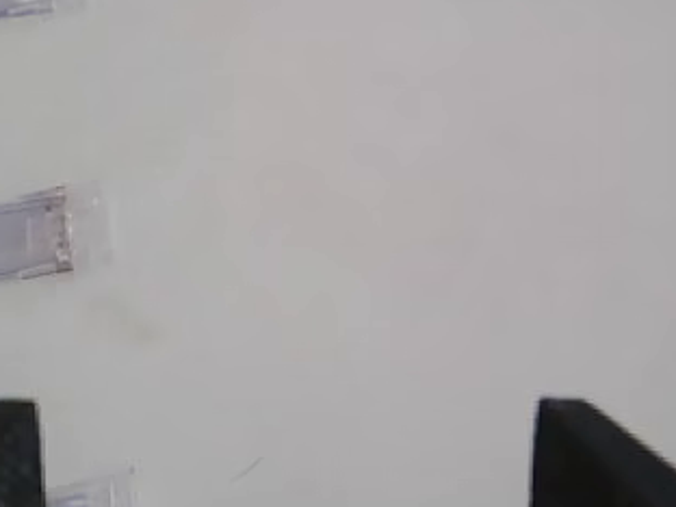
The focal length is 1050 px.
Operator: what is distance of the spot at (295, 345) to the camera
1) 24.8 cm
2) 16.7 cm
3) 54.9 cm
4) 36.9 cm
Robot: 4)
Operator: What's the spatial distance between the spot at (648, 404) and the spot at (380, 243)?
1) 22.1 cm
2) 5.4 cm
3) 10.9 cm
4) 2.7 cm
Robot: 3)
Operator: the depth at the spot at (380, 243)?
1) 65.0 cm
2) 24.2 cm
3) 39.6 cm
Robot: 3)
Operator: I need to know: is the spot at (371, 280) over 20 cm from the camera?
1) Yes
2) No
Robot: 1)
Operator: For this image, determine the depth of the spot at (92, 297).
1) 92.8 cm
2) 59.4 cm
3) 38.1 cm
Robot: 3)
